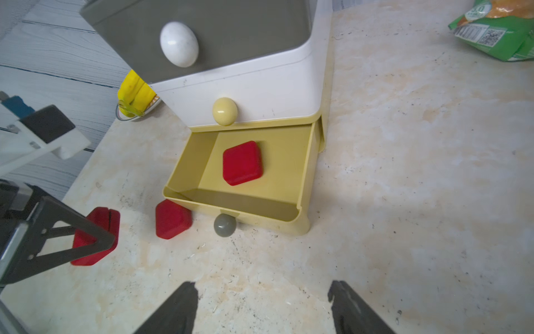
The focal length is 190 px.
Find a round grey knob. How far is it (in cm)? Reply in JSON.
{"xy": [225, 224], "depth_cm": 22.7}
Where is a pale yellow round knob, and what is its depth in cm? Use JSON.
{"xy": [225, 108], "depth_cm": 20.8}
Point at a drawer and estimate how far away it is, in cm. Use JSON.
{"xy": [267, 202], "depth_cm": 25.8}
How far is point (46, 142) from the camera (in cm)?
17.5
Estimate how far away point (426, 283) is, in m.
0.172
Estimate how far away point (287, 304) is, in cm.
20.4
